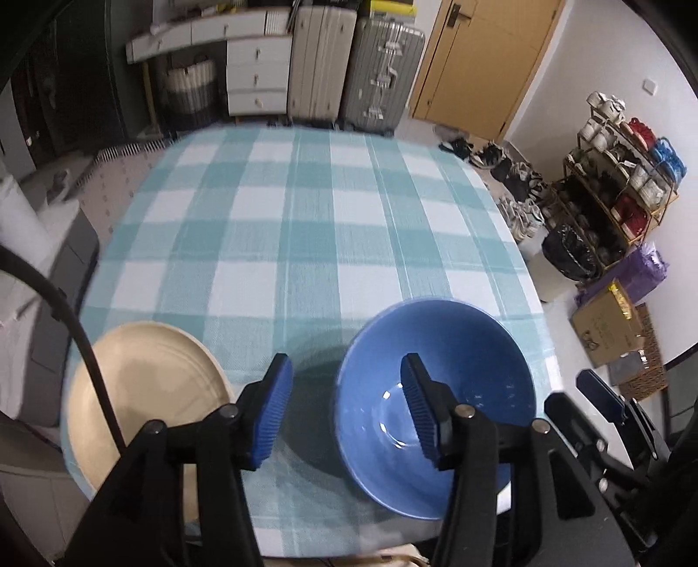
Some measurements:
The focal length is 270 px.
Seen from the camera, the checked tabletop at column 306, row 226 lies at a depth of 14.0 inches.
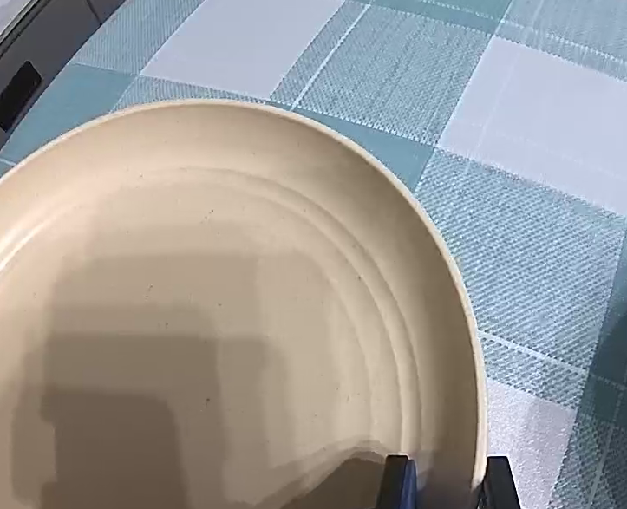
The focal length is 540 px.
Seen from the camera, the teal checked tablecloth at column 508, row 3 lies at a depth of 8.9 inches.
